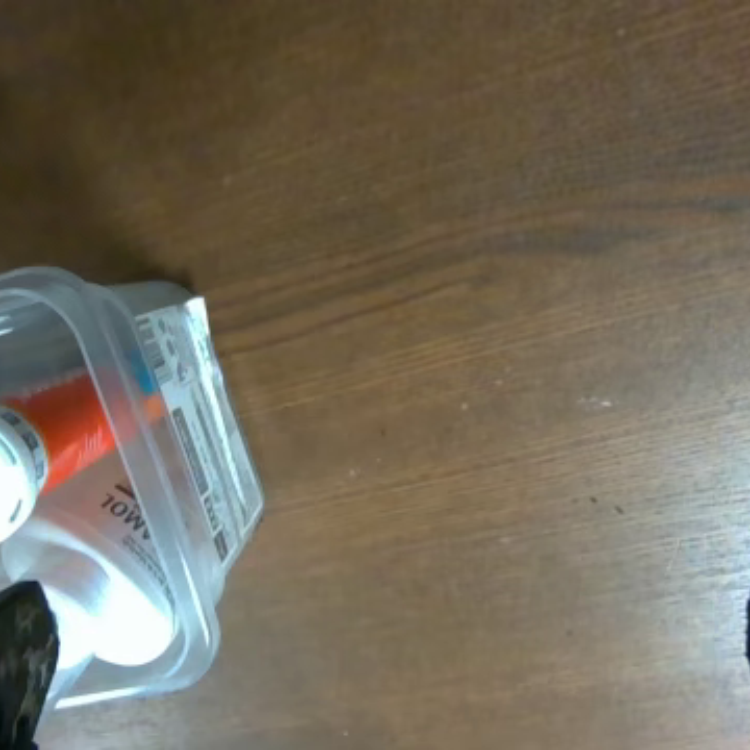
Q: Tell me how much farther the gripper must advance to line up with the container located at (203, 496).
(A) 0.12 m (B) 0.08 m
A: A
Q: Left or right of the gripper: the container located at (203, 496)?
(A) left (B) right
A: A
